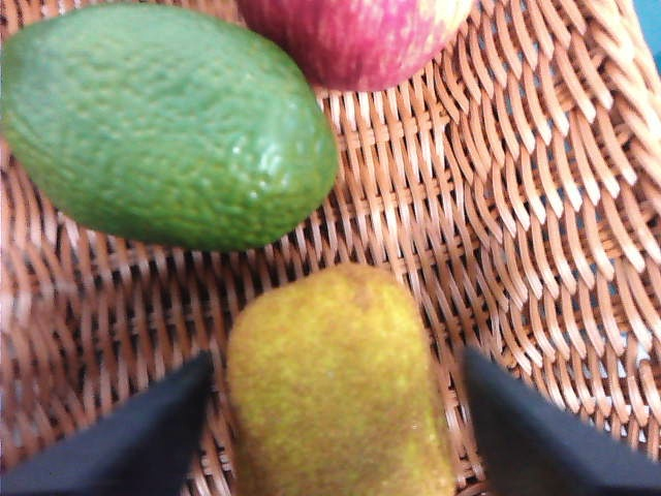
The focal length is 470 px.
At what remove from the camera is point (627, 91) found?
0.118 metres

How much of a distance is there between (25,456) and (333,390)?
8.1cm

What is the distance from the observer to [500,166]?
0.150 meters

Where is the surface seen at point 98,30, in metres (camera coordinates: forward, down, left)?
(0.103, -0.048, 0.052)

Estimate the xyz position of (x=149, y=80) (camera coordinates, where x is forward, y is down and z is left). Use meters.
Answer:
(0.101, -0.036, 0.041)

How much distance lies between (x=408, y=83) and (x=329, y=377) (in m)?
0.111

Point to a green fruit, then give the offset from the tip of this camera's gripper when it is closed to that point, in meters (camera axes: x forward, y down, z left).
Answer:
(164, 125), offset (-0.022, -0.056, 0.038)

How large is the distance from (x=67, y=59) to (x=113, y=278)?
6.6 cm

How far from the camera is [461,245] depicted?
16.2 cm

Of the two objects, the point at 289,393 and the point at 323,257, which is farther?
the point at 323,257

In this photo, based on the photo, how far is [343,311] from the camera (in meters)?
0.103

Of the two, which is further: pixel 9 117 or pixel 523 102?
pixel 523 102

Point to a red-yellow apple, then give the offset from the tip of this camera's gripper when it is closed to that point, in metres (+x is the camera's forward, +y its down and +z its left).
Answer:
(356, 36), offset (-0.009, -0.081, -0.004)

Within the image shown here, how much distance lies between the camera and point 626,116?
0.388 feet

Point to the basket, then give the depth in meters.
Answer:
[538, 207], 0.141 meters

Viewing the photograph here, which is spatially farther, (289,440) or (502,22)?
(502,22)

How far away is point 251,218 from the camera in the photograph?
110 millimetres

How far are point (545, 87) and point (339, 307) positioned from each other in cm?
8.9

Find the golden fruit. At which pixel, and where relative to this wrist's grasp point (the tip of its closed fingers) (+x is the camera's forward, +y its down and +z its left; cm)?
(337, 381), offset (-2.3, -0.1, 0.1)

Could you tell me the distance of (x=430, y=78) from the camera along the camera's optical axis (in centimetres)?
16.6

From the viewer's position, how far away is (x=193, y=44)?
0.104 metres
